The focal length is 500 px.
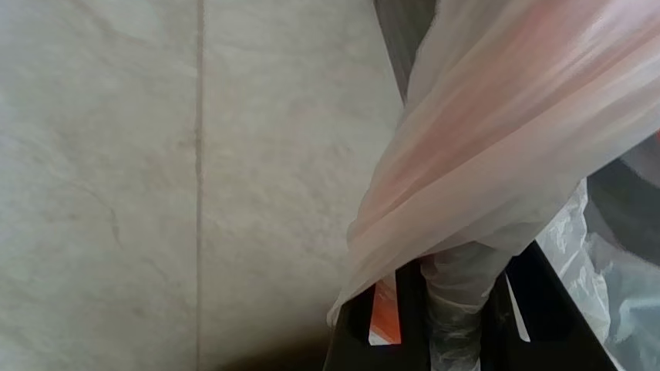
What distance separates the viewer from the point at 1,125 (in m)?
0.391

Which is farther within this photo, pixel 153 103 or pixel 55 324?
pixel 55 324

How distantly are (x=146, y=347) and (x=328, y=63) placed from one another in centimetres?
36.1

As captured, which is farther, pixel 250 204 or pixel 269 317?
pixel 269 317

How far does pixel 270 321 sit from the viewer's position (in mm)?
525

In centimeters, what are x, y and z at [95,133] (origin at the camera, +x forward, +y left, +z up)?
(39.5, 17.0, 3.7)

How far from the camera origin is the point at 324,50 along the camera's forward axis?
0.360 metres

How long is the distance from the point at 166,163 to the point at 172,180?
0.052 ft

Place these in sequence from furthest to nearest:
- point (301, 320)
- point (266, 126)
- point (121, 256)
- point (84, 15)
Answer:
point (301, 320) → point (121, 256) → point (266, 126) → point (84, 15)

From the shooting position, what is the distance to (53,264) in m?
0.470

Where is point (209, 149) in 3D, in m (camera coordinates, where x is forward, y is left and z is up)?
(0.404, 0.092, 0.027)

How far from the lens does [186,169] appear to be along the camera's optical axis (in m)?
0.415

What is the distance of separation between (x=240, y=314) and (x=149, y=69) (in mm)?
259

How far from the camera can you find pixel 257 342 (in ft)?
1.785

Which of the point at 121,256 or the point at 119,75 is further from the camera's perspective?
the point at 121,256

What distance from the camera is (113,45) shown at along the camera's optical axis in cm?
35.7

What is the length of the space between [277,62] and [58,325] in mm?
351

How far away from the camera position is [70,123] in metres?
0.390

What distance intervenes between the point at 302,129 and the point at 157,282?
0.696 feet

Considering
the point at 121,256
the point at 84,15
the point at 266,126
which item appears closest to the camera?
the point at 84,15

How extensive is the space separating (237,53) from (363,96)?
94mm

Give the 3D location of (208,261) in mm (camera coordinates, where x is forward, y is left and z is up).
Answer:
(473, 110, -70)

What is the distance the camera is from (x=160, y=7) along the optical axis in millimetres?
342
